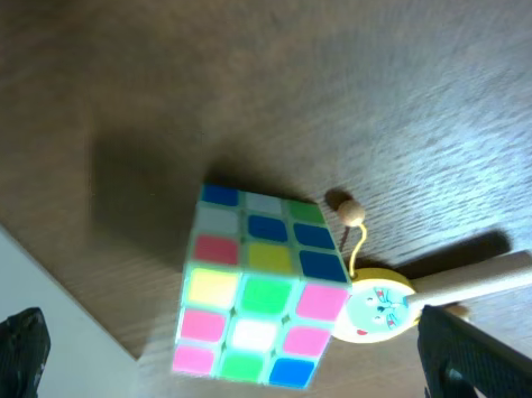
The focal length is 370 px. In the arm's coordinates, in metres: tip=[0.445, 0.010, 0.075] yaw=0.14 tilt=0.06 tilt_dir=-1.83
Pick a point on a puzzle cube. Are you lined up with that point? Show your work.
Puzzle cube: at (265, 286)
Going straight down, the gripper lands at: (225, 254)
Offset right in the image: about 0.013 m
Offset up in the image: about -0.008 m
Image right, in the arm's axes = (cos(yaw), sin(yaw)) = (cos(0.14), sin(0.14)) = (0.990, 0.140)
Image up, in the arm's axes = (-sin(yaw), cos(yaw)) = (-0.140, 0.990)
Move = offset right * image right + offset up * image up = 0.013 * (0.990, 0.140) + (-0.008) * (-0.140, 0.990) = (0.014, -0.006) m
Goal = tip + move = (0.445, 0.010) + (0.014, -0.006) = (0.459, 0.004) m
Length of the move = sqrt(0.014^2 + (-0.006)^2) = 0.015 m
Lined up (within 0.02 m)? 0.015 < 0.02, so yes
